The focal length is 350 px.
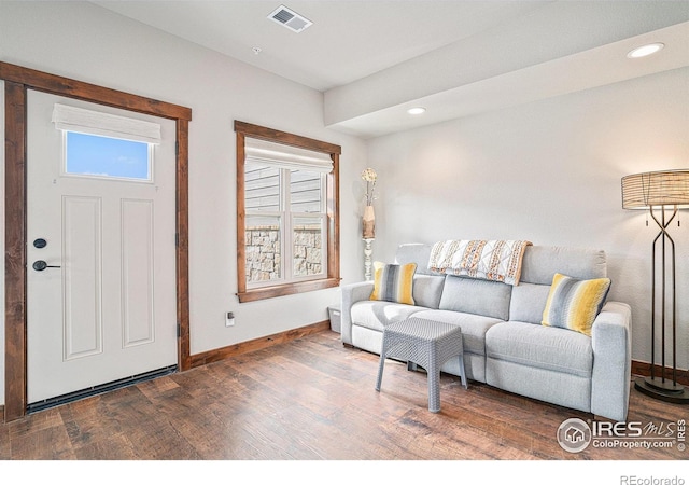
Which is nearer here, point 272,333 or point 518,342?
point 518,342

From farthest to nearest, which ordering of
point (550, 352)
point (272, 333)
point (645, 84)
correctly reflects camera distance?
point (272, 333) → point (645, 84) → point (550, 352)

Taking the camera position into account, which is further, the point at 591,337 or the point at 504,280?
the point at 504,280

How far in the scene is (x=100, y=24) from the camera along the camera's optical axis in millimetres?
2535

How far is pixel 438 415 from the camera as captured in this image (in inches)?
88.4

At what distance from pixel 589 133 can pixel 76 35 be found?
4.01 m

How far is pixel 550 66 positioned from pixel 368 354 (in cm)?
280

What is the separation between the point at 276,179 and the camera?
12.8 ft

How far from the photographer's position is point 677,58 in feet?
8.06

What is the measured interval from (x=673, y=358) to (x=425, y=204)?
8.20 feet

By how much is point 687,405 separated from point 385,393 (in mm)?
1965

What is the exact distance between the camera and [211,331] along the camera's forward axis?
3.18m

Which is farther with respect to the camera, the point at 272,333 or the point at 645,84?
the point at 272,333

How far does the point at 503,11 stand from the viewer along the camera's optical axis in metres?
2.55

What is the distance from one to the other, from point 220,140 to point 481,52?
2.34 meters

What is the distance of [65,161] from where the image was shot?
2.40 meters

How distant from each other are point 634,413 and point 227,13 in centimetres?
388

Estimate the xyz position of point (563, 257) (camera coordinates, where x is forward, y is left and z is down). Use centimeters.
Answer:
(286, -177, 12)

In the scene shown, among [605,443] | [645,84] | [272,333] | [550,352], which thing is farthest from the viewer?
[272,333]

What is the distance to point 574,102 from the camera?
121 inches

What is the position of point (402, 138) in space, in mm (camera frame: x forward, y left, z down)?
(4340, -708, -1277)

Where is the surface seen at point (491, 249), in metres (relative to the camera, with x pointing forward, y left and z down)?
(3.17, -1.32, 0.06)

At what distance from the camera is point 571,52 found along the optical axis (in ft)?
7.90
